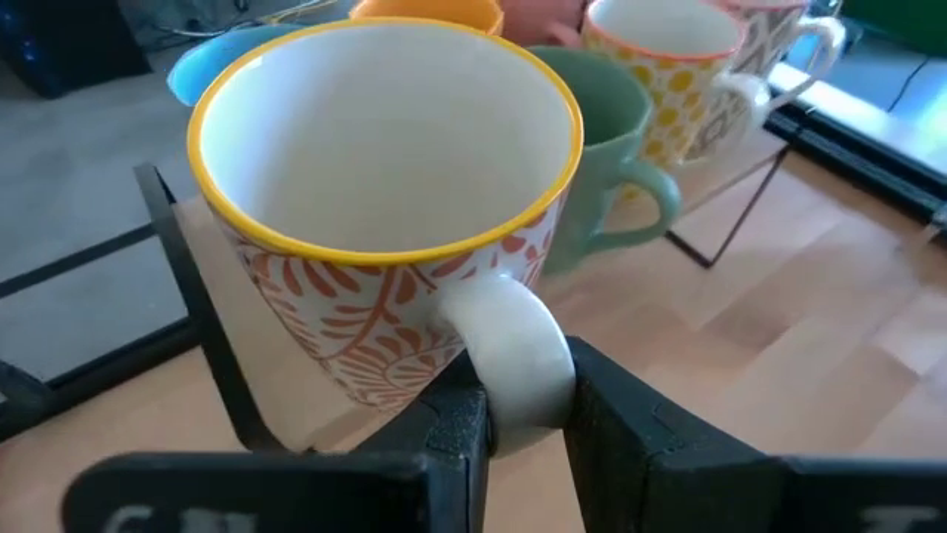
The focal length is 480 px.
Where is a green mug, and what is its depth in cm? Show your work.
Location: (616, 105)
Endpoints: (600, 58), (612, 247)
Span in the image = sqrt((612 - 600)^2 + (247 - 58)^2) = 189 px
Actual span ≈ 9.7 cm
Distance from the camera = focal length * actual span / span in the image = 480 * 9.7 / 189 = 24.6 cm
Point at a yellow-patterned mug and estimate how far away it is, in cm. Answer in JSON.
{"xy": [672, 39], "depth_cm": 25.9}
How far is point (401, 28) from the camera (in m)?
0.13
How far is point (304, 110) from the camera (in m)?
0.13
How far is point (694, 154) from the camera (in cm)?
29.3
